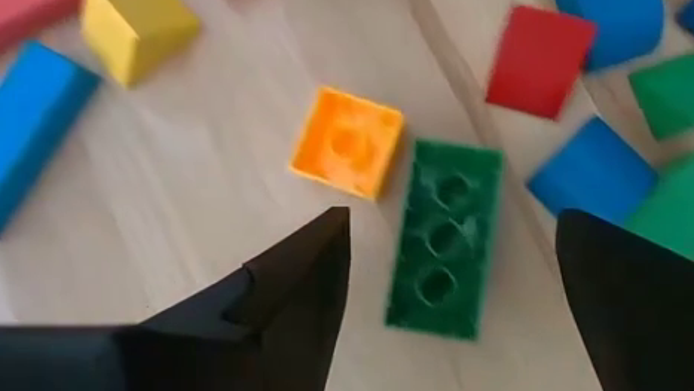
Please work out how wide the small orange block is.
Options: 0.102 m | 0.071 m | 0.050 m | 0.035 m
0.035 m
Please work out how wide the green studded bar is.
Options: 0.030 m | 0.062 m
0.030 m
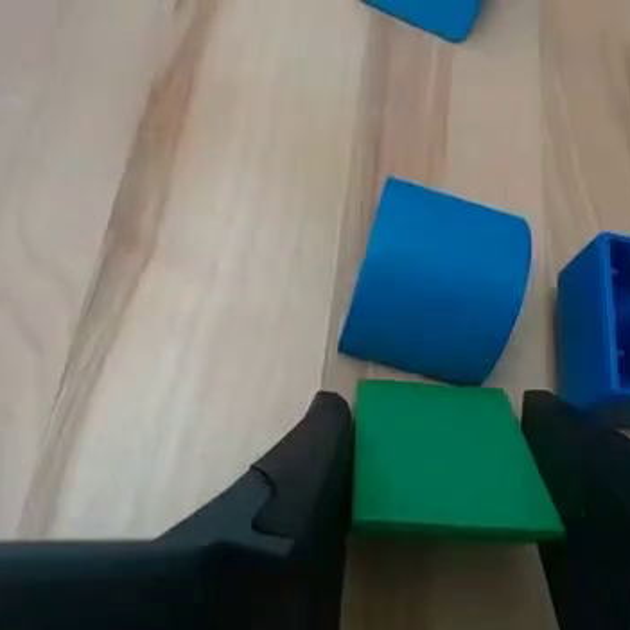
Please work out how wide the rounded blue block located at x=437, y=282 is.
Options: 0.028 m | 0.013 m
0.028 m
